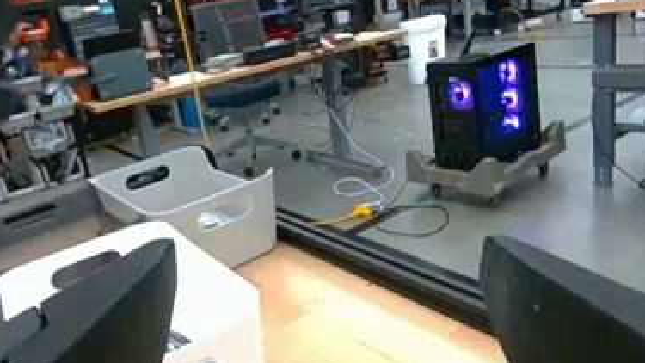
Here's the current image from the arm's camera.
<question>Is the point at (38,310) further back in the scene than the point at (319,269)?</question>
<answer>no</answer>
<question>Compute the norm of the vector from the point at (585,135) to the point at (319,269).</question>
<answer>approximately 2.84 metres</answer>
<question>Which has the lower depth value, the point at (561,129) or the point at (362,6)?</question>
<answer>the point at (561,129)</answer>
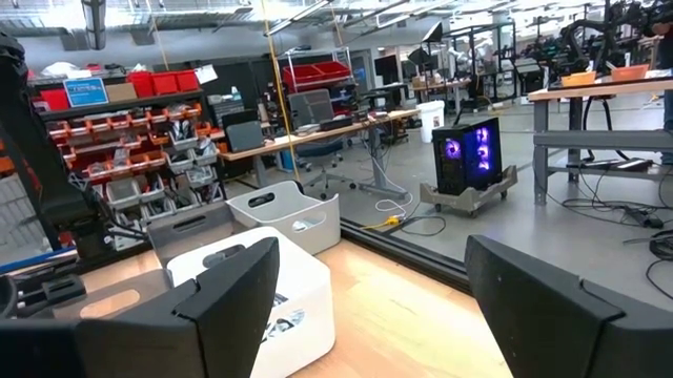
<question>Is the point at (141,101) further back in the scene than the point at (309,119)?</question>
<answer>no</answer>
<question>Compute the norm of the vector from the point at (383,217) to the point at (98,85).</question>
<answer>approximately 1.88 metres</answer>
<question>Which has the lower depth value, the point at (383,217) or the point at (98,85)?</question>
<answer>the point at (98,85)</answer>
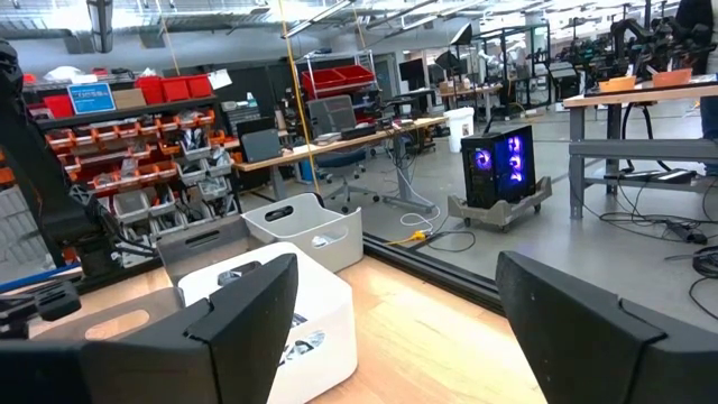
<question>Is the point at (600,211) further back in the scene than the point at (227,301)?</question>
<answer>yes</answer>
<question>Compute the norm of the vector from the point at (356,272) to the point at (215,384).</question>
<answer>approximately 0.47 metres</answer>
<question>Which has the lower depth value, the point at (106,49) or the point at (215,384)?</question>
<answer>the point at (215,384)</answer>
